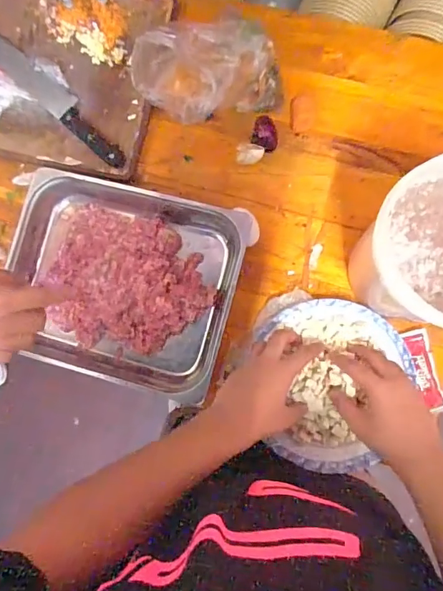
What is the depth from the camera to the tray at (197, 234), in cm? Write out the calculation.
Edge pixels: (11, 243), (230, 310)
Actual span across the view ≈ 31.7 cm
Span in pixels = √((230 − 11)² + (310 − 243)²) = 229 px
Focal length ≈ 430 px
Depth = focal length × actual span / span in pixels = 430 × 31.7 / 229 = 59.5 cm
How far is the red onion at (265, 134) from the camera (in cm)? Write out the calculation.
Edge pixels: (265, 114), (265, 152)
Actual span across the view ≈ 5.4 cm
Span in pixels = 152 − 114 = 38 px
Depth = focal length × actual span / span in pixels = 430 × 5.4 / 38 = 61.1 cm
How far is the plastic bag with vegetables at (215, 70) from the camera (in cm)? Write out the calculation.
Edge pixels: (129, 70), (279, 70)
Actual span across the view ≈ 20.3 cm
Span in pixels = 279 − 129 = 150 px
Depth = focal length × actual span / span in pixels = 430 × 20.3 / 150 = 58.2 cm
